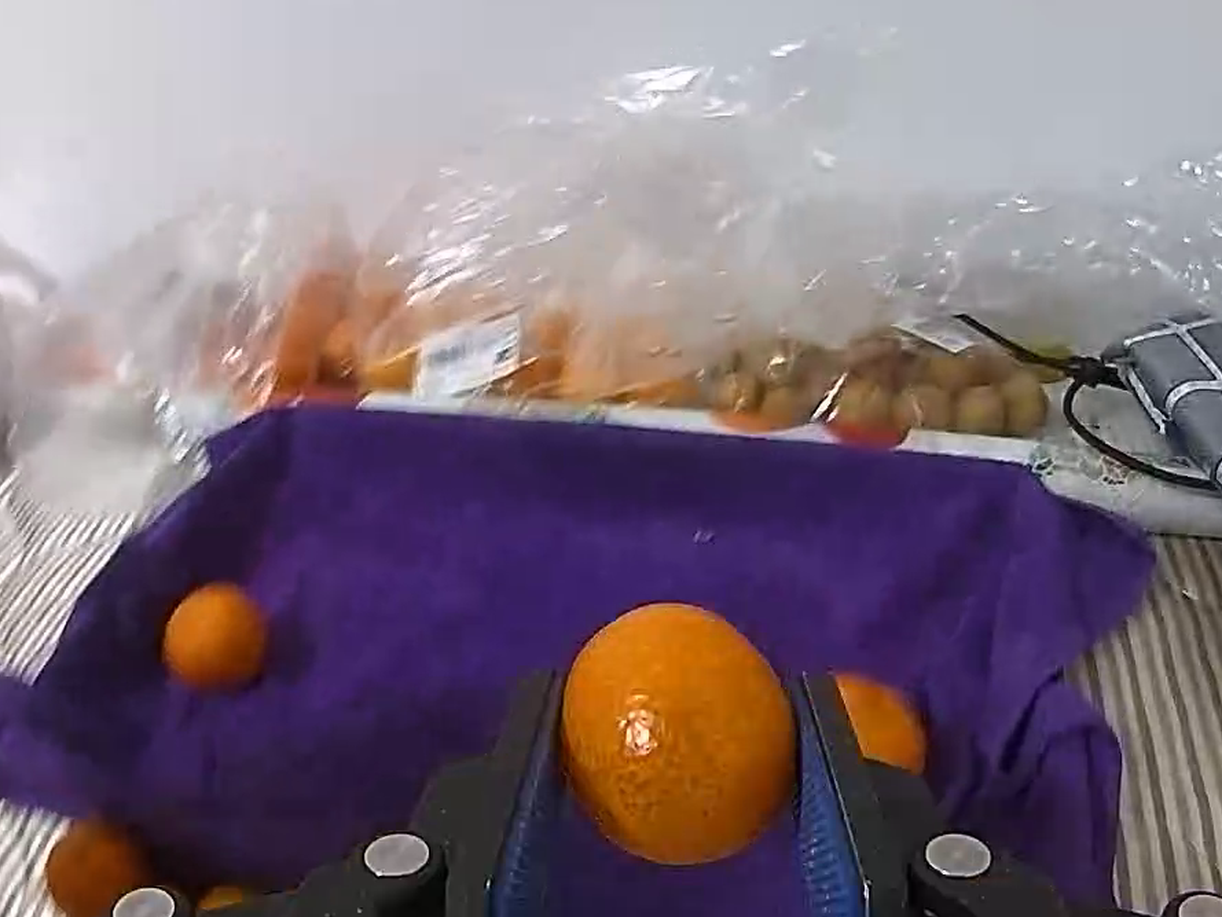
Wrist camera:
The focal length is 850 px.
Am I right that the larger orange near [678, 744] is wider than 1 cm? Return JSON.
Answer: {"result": true}
